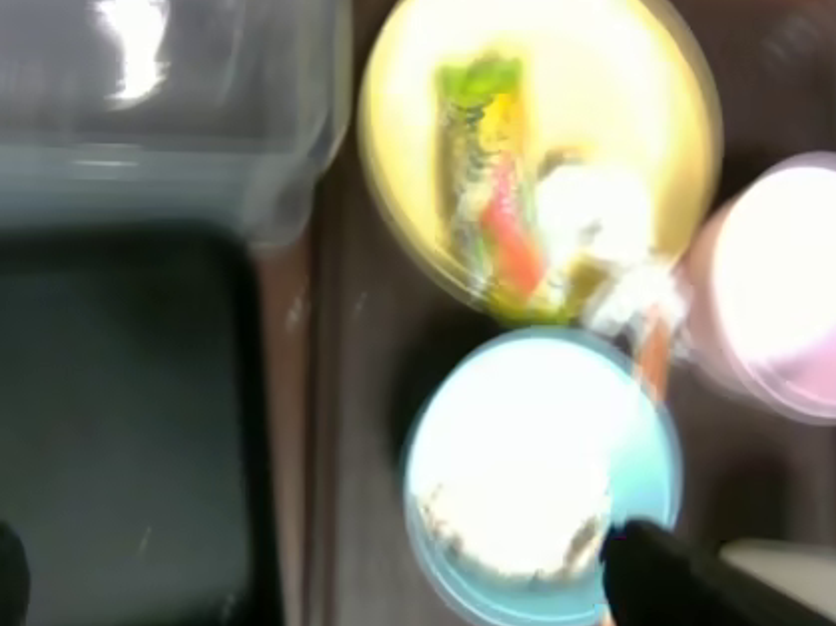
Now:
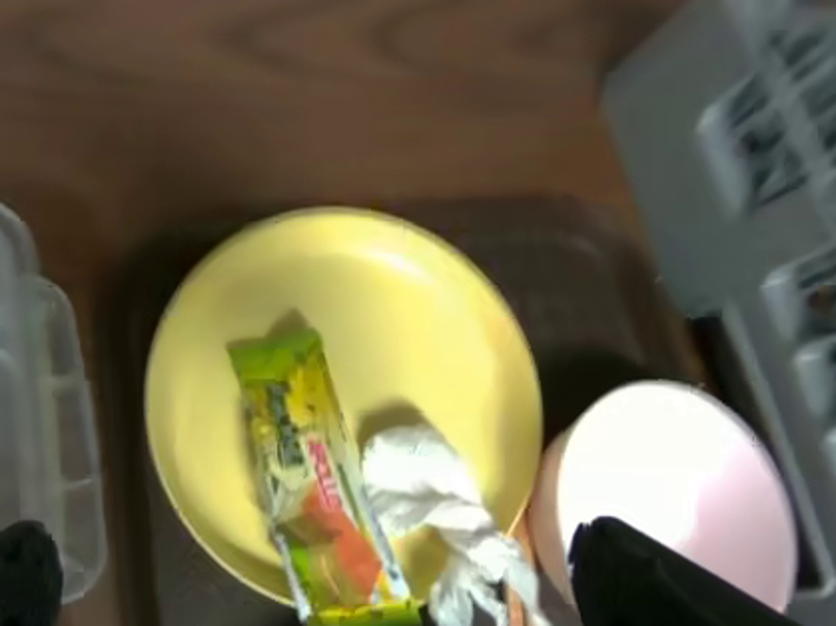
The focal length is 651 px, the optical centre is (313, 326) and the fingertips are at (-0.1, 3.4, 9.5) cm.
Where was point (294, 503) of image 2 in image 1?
[474, 212]
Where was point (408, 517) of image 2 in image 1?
[573, 241]
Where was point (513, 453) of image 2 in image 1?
[674, 215]
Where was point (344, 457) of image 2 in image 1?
[524, 182]
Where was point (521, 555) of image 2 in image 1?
[677, 284]
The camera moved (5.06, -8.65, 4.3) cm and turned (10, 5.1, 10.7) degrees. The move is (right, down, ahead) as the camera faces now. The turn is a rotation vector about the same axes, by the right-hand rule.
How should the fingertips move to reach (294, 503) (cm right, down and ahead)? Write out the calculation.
In image 1: (474, 212)
Lens distortion: small
Without the rotation = (474, 212) rotated by (-10, -5.1, -10.7) degrees = (399, 306)
Disparity in y = 306 - 503 = -197 px
Pixels from centre = 306 - 326 = -20 px
Depth = (focal length · move down - pixels from centre · move ahead) / disparity = (651 · (-8.65) - (-20) · 4.3) / (-197) = (-5631.15 - (-86)) / (-197) = -5545.15 / (-197) = 28.1 cm
Right of the camera = (x - centre x) · depth / focal length = (294 - 313) · 28.1 / 651 = -0.8 cm
Down from the camera = (y - centre y) · depth / focal length = (503 - 326) · 28.1 / 651 = 7.6 cm
From the fingertips = (right, down, depth) - fingertips = (-0.8, 7.6, 28.1) - (-0.1, 3.4, 9.5) = (-0.7, 4.2, 18.6) cm
Between the fingers? no
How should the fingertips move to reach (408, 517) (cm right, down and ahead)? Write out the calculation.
In image 1: (573, 241)
Lens distortion: small
Without the rotation = (573, 241) rotated by (-10, -5.1, -10.7) degrees = (496, 316)
Disparity in y = 316 - 517 = -201 px
Pixels from centre = 316 - 326 = -10 px
Depth = (focal length · move down - pixels from centre · move ahead) / disparity = (651 · (-8.65) - (-10) · 4.3) / (-201) = (-5631.15 - (-43)) / (-201) = -5588.15 / (-201) = 27.8 cm
Right of the camera = (x - centre x) · depth / focal length = (408 - 313) · 27.8 / 651 = 4.1 cm
Down from the camera = (y - centre y) · depth / focal length = (517 - 326) · 27.8 / 651 = 8.2 cm
From the fingertips = (right, down, depth) - fingertips = (4.1, 8.2, 27.8) - (-0.1, 3.4, 9.5) = (4.2, 4.8, 18.3) cm
Between the fingers? no
